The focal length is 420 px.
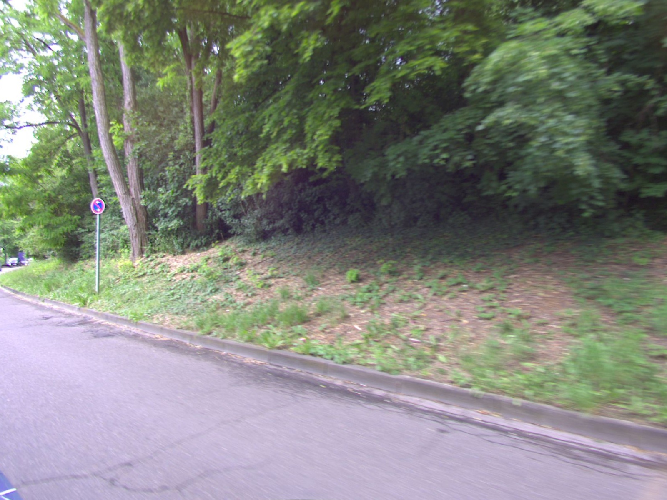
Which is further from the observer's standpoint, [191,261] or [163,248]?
[163,248]

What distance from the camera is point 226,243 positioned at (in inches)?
504

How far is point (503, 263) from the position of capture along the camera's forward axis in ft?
22.1

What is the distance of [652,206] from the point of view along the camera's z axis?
7.36 m

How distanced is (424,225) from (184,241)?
7.52 meters

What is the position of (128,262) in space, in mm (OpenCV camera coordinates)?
(-6525, 399, 12814)

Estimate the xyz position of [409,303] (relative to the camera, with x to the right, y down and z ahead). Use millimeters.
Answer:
(1122, 773, 6342)

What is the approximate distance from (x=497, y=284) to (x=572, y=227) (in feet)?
6.98

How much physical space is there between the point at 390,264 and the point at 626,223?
3.63 metres

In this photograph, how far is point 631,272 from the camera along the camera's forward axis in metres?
5.60

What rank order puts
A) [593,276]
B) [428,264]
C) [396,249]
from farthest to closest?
[396,249], [428,264], [593,276]

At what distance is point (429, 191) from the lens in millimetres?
9536

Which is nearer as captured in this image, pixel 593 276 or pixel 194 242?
pixel 593 276

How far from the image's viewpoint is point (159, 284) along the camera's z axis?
409 inches

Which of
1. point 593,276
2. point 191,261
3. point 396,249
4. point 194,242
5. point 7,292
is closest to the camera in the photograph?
point 593,276

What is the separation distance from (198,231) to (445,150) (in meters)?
9.50

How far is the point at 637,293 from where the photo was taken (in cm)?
515

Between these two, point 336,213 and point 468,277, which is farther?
point 336,213

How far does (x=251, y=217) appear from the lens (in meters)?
12.1

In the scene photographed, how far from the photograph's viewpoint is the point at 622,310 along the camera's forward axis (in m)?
4.96

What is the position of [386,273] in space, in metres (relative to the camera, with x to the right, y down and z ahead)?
(0.92, 0.41, 7.50)

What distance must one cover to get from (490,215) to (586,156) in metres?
4.44

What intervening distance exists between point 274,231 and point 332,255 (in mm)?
3366
